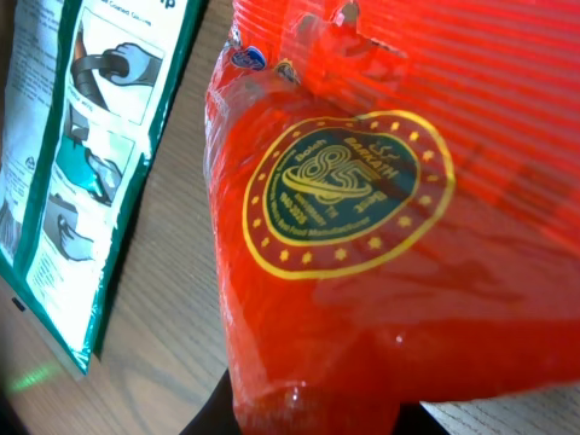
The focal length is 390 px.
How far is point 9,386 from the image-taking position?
13.86 inches

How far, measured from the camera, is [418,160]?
12.1 centimetres

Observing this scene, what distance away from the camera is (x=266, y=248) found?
84mm

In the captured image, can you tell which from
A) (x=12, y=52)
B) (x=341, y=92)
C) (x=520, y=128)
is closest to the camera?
(x=520, y=128)

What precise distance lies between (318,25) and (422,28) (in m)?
0.036

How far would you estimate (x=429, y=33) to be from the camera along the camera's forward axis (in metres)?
0.121

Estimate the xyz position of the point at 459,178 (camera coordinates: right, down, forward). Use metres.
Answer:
(0.052, -0.012, 0.118)

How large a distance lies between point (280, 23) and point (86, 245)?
0.528 ft

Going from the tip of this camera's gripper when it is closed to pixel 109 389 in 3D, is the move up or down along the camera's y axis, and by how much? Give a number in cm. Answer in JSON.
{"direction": "down", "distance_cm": 8.2}

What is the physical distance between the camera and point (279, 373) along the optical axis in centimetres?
6.6

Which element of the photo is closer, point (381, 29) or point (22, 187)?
point (381, 29)

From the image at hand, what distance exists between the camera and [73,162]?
8.49 inches

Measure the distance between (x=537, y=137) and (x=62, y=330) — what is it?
28.2 centimetres

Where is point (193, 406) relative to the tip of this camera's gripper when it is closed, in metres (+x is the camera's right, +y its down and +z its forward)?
(-0.057, 0.073, 0.129)

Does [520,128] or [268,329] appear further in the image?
[520,128]

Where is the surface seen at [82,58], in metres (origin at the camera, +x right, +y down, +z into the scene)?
(-0.104, -0.080, 0.198)

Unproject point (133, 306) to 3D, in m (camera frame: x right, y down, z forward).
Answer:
(-0.094, 0.053, 0.237)

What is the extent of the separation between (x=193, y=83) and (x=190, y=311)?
117 millimetres

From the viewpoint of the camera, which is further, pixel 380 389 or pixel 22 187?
pixel 22 187

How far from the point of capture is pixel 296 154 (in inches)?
4.01

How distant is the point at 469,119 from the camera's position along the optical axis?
11.8cm

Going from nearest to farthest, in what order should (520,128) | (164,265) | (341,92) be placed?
(520,128), (341,92), (164,265)

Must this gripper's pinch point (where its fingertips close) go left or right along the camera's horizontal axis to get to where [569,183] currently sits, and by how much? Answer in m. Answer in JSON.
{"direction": "right", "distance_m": 0.075}

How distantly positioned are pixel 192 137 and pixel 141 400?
17.2cm

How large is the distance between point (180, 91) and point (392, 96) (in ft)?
0.356

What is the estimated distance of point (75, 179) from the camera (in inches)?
8.53

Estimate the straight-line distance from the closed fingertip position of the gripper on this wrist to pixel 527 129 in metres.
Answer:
0.090
